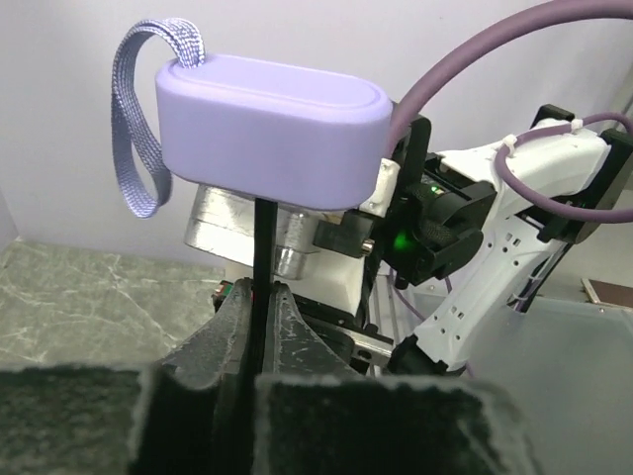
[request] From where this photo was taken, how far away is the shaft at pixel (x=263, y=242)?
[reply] 12.0 centimeters
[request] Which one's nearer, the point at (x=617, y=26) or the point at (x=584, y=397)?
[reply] The point at (x=617, y=26)
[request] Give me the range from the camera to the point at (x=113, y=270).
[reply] 77.9 centimeters
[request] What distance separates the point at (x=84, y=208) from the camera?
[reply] 77.5 centimeters
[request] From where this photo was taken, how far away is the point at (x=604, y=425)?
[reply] 68.3 centimeters
